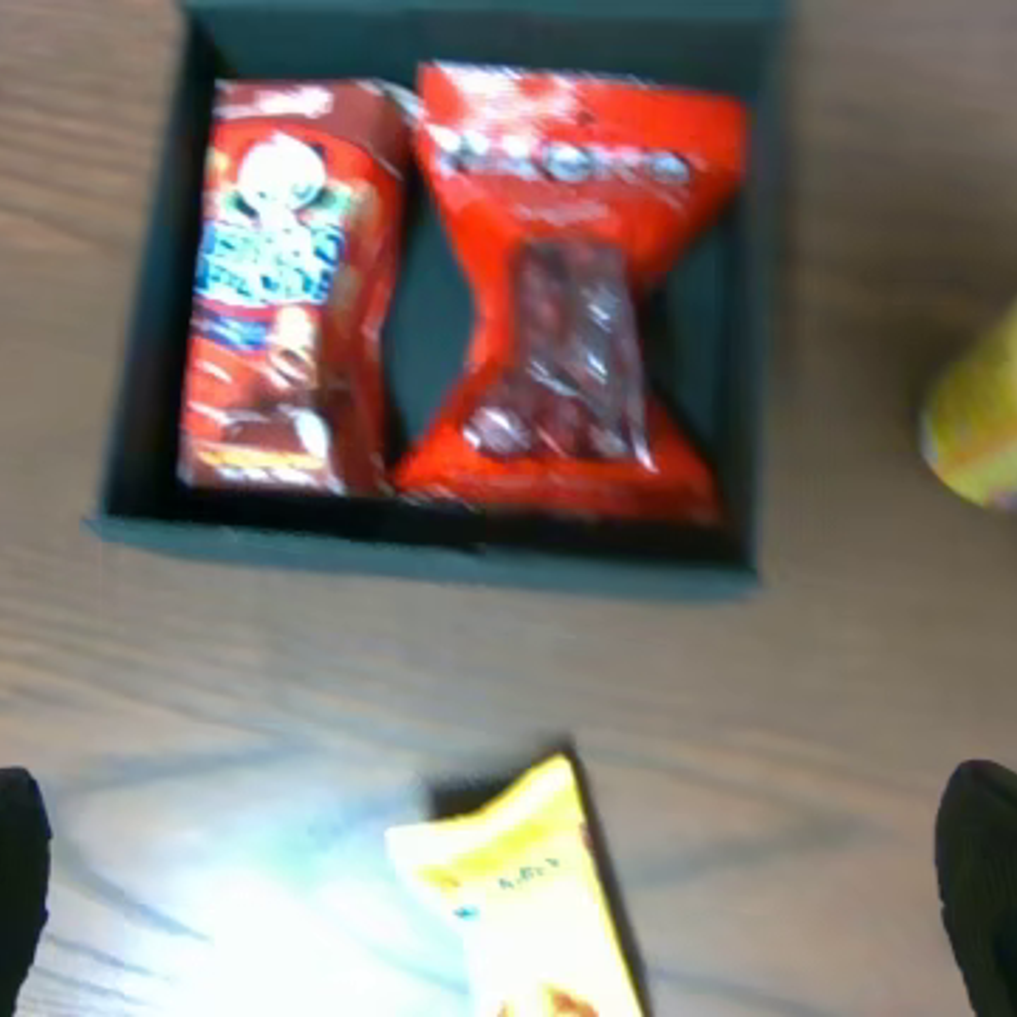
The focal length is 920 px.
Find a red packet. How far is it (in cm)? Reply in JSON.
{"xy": [583, 168], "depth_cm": 30.8}
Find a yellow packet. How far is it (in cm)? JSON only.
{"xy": [495, 863], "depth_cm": 29.3}
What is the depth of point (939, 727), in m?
0.316
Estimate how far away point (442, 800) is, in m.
0.323
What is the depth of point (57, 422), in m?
0.360
